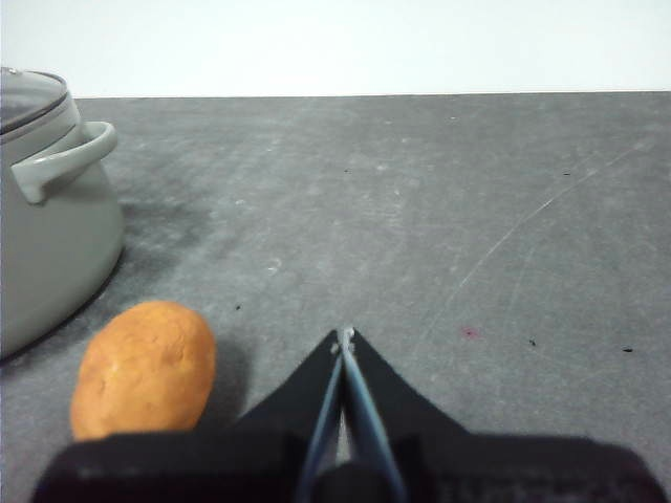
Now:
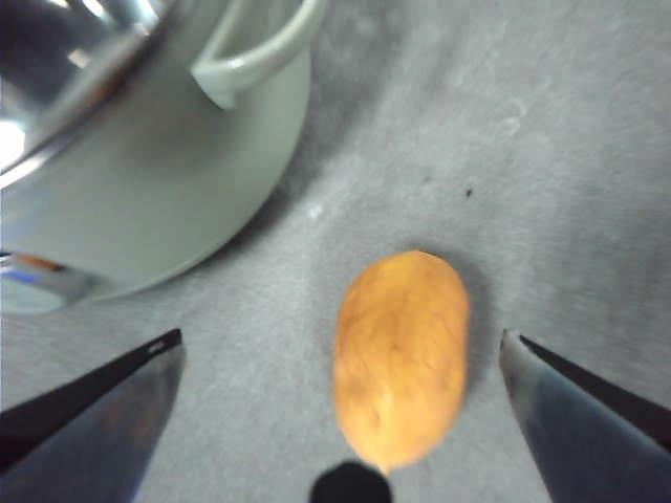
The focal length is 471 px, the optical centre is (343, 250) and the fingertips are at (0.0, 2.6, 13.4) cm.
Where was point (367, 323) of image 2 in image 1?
[111, 328]
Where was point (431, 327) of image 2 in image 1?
[165, 325]
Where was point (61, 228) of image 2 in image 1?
out of view
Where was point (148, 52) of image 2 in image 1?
out of view
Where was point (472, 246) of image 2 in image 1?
[237, 336]
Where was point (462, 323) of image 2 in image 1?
[197, 330]
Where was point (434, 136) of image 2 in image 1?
[215, 280]
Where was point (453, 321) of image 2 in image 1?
[188, 327]
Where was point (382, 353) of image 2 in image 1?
[117, 339]
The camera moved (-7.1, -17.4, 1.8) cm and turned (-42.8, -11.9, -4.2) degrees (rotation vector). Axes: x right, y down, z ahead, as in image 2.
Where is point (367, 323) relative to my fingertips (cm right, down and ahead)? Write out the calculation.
Same point in image 1: (111, 328)
Lens distortion: small
Corrected for the turn = (111, 328) rotated by (42.8, 11.9, 4.2) degrees = (204, -69)
Parallax in y = -69 - 323 = -392 px
Pixels from centre = -69 - 250 = -319 px
Depth = (focal length * move down - pixels from centre * move ahead) / parallax = (471 * (-17.4) - (-319) * 1.8) / (-392) = (-8195.4 - (-574.2)) / (-392) = -7621.2 / (-392) = 19.4 cm
Right of the camera = (x - centre x) * depth / focal length = (367 - 343) * 19.4 / 471 = 1.0 cm
Down from the camera = (y - centre y) * depth / focal length = (323 - 250) * 19.4 / 471 = 3.0 cm
Offset = (right, down, depth) - fingertips = (1.0, 3.0, 19.4) - (0.0, 2.6, 13.4) = (1.0, 0.4, 6.0) cm
Between the fingers? no
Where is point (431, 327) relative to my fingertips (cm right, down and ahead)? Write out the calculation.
Same point in image 1: (165, 325)
Lens distortion: small
Corrected for the turn = (165, 325) rotated by (42.8, 11.9, 4.2) degrees = (261, -71)
Parallax in y = -71 - 327 = -398 px
Pixels from centre = -71 - 250 = -321 px
Depth = (focal length * move down - pixels from centre * move ahead) / parallax = (471 * (-17.4) - (-321) * 1.8) / (-398) = (-8195.4 - (-577.8)) / (-398) = -7617.6 / (-398) = 19.1 cm
Right of the camera = (x - centre x) * depth / focal length = (431 - 343) * 19.1 / 471 = 3.6 cm
Down from the camera = (y - centre y) * depth / focal length = (327 - 250) * 19.1 / 471 = 3.1 cm
Offset = (right, down, depth) - fingertips = (3.6, 3.1, 19.1) - (0.0, 2.6, 13.4) = (3.6, 0.5, 5.7) cm
Between the fingers? no
